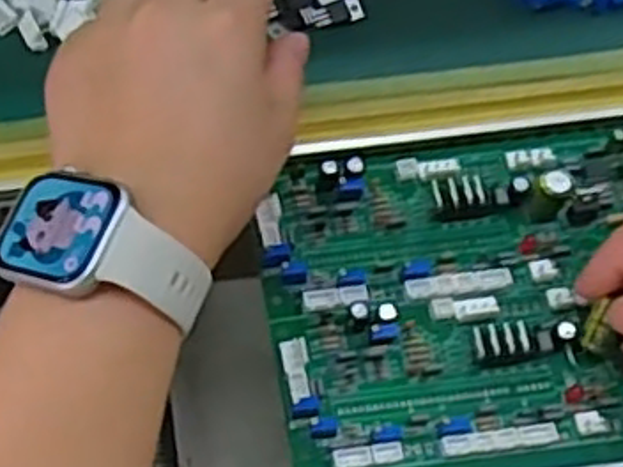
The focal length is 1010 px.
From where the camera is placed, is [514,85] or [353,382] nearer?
[353,382]

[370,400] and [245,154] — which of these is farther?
[370,400]

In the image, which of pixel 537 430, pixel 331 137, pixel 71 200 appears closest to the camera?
pixel 71 200

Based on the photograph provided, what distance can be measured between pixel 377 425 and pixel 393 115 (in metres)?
0.124

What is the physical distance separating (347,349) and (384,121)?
0.095 m

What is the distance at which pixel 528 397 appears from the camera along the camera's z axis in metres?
0.373

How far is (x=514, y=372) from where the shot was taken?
379 mm

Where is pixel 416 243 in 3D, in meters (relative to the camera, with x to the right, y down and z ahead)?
(0.040, 0.004, 0.396)

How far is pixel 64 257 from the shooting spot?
11.14 inches

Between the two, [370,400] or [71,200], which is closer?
[71,200]

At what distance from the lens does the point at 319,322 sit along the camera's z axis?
1.237 ft

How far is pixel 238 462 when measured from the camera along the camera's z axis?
0.459m

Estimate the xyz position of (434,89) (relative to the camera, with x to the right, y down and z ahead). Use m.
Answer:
(0.048, -0.057, 0.412)

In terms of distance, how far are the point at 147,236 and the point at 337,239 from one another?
0.400 feet

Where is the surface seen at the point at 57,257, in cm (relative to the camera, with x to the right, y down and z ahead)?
(-7.3, 0.7, 28.5)

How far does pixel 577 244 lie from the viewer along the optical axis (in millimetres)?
396

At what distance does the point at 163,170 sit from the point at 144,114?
0.062 ft

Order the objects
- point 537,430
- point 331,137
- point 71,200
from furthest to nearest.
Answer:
1. point 331,137
2. point 537,430
3. point 71,200

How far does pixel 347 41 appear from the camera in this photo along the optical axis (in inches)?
16.76

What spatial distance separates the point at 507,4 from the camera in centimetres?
43.9

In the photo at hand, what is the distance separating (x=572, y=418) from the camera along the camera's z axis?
1.212 feet

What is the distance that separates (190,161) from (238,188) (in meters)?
0.019

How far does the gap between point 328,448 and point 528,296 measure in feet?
0.319
